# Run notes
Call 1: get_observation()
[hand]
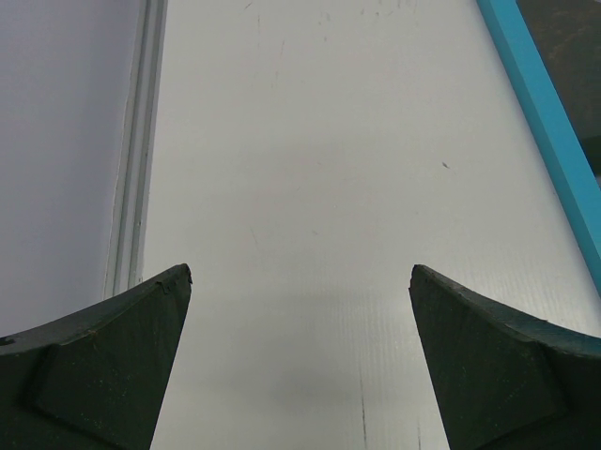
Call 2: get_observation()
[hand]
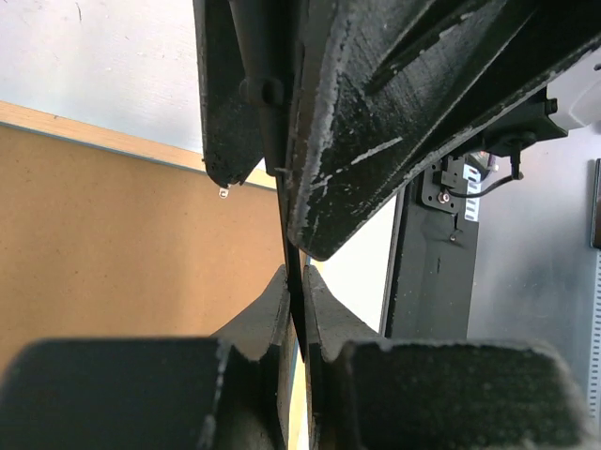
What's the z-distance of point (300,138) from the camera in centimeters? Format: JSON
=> {"estimate_cm": 7.0}
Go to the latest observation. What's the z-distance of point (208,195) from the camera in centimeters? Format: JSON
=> {"estimate_cm": 32.0}
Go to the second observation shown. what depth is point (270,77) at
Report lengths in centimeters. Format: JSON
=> {"estimate_cm": 8.5}
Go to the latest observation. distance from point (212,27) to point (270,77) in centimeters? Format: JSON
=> {"estimate_cm": 2.3}
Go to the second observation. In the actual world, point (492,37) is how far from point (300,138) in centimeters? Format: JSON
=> {"estimate_cm": 4.2}
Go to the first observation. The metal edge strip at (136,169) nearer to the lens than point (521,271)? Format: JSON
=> {"estimate": false}
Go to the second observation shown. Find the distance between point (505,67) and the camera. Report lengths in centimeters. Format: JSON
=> {"estimate_cm": 7.3}
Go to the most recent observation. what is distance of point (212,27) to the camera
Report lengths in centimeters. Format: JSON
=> {"estimate_cm": 9.2}
